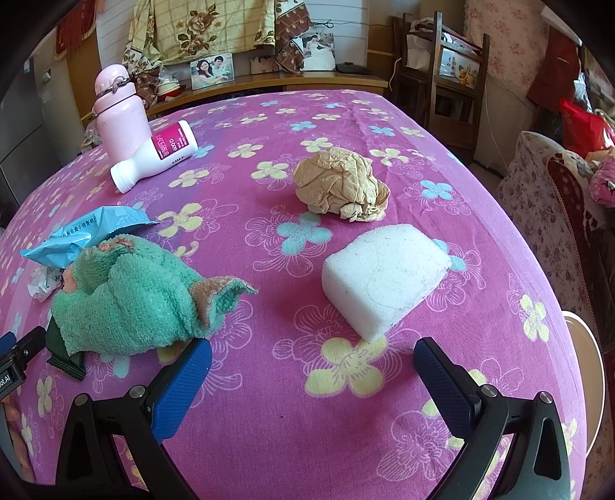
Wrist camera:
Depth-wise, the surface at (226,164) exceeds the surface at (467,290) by 9 centimeters.
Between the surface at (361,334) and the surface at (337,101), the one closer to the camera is the surface at (361,334).
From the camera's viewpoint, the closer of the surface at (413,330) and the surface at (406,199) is the surface at (413,330).
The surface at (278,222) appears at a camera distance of 17 centimeters.
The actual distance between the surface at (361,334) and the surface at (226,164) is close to 22 centimeters.
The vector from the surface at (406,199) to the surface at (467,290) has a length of 9 centimeters.
